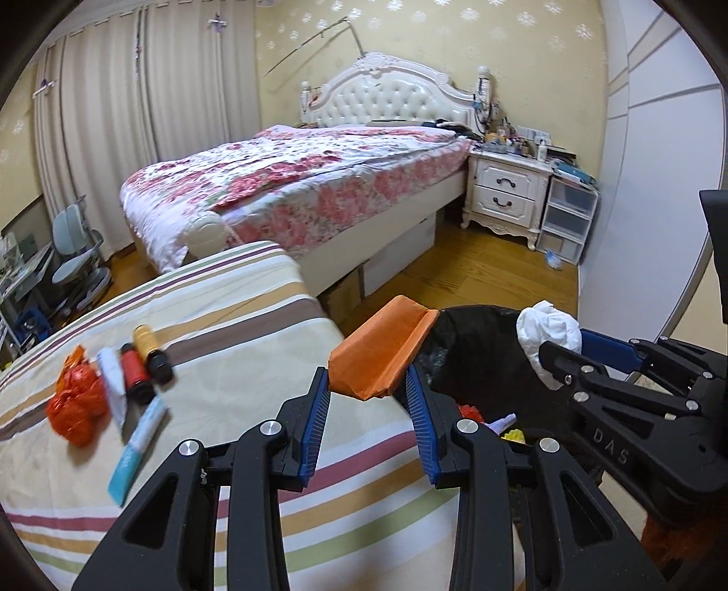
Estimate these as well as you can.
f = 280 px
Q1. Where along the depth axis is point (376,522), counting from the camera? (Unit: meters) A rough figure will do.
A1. 0.12 m.

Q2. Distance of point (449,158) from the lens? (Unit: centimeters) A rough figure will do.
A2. 132 cm.

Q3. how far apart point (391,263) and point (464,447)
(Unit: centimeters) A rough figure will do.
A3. 128 cm.

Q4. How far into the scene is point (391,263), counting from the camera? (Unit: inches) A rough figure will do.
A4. 52 in.

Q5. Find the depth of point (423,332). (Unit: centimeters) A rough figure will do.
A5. 13 cm.

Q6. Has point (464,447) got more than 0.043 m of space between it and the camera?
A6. Yes.

